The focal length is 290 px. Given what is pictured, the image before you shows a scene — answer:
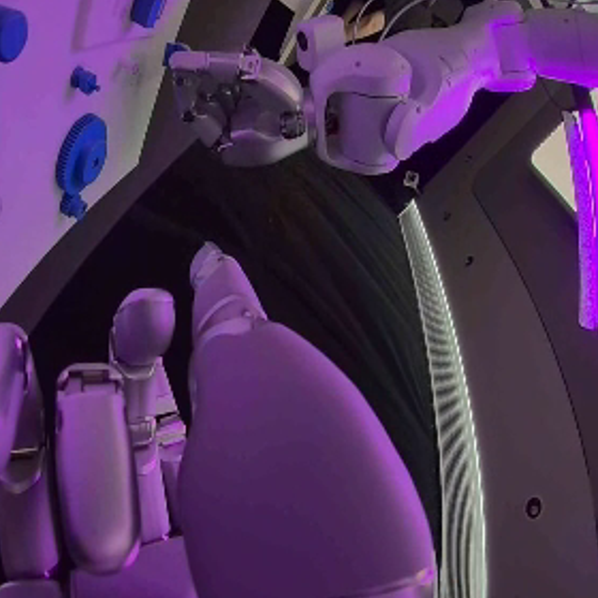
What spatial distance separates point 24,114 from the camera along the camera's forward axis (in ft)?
0.364

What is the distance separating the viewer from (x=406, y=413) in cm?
125.9

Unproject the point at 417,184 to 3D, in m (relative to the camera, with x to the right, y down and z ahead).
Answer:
(1.340, -1.024, 3.131)

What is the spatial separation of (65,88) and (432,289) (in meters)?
2.347

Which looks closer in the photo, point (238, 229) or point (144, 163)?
point (144, 163)

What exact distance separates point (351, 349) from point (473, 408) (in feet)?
2.911

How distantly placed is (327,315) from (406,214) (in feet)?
7.941

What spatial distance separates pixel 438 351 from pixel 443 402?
0.315m

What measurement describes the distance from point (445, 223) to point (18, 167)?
2882 mm

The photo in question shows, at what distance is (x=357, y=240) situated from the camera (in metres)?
1.775

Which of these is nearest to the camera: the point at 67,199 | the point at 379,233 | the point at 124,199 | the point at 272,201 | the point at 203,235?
the point at 67,199

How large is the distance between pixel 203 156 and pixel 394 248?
1775 mm

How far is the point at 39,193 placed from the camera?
0.160 m

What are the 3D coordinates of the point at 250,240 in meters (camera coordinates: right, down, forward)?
(-0.156, -0.160, 0.963)

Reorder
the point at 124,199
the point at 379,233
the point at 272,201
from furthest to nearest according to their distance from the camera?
1. the point at 379,233
2. the point at 272,201
3. the point at 124,199

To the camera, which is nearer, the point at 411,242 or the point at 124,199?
the point at 124,199

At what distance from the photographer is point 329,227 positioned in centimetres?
155.0

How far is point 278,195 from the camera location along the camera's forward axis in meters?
1.299

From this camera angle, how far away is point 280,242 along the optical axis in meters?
1.104

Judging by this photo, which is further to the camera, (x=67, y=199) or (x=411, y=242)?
(x=411, y=242)

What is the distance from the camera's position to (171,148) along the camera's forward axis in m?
0.489

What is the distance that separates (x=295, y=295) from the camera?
3.291ft

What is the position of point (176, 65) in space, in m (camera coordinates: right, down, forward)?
(-0.099, -0.179, 0.225)
